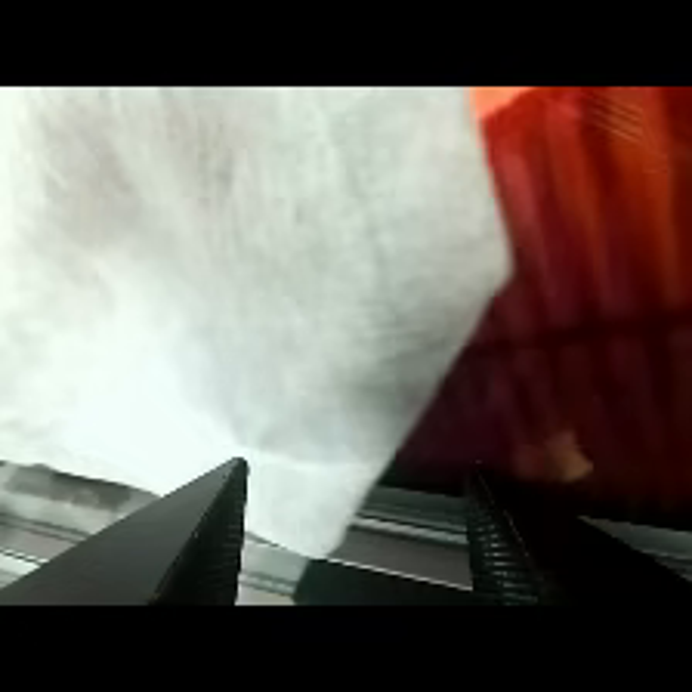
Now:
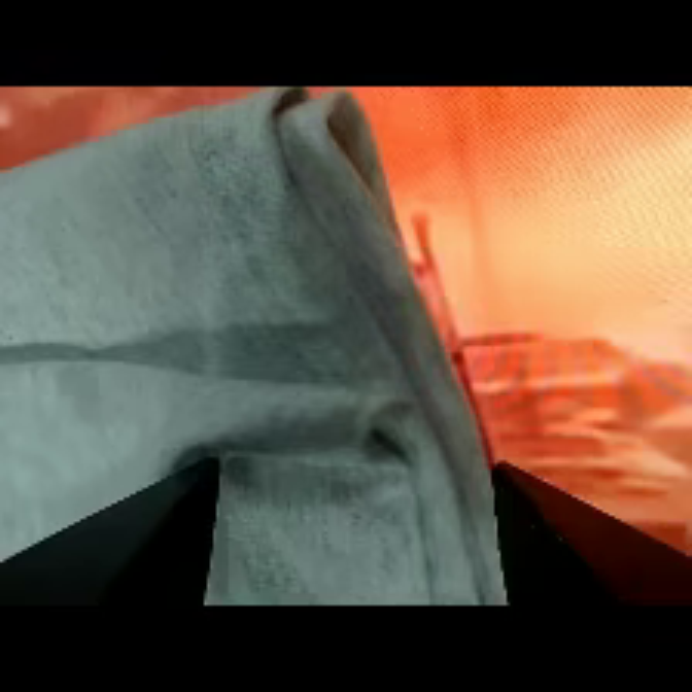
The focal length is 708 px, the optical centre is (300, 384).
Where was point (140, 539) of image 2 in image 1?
on the gripper
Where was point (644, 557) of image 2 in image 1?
on the gripper
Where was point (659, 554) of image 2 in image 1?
on the gripper
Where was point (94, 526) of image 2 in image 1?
on the gripper
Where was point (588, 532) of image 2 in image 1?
on the gripper
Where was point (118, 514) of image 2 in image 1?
on the gripper
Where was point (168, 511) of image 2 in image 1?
on the gripper
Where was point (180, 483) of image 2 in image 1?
on the gripper
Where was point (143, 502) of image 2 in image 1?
on the gripper
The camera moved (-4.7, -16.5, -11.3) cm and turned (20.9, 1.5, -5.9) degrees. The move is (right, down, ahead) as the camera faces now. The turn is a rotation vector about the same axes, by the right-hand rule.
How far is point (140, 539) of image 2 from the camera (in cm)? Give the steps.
In image 1: it moves with the camera, so can't triangulate
Estimated depth ≈ 13.1 cm
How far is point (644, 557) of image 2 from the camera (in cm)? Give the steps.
In image 1: it moves with the camera, so can't triangulate
Estimated depth ≈ 11.8 cm
